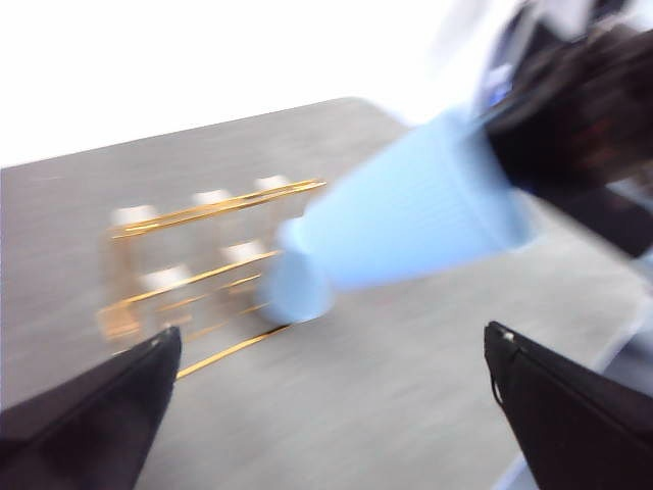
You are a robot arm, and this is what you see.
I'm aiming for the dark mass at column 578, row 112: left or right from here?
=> right
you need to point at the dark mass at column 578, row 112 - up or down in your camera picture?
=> up
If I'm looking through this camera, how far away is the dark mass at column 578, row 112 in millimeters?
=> 244
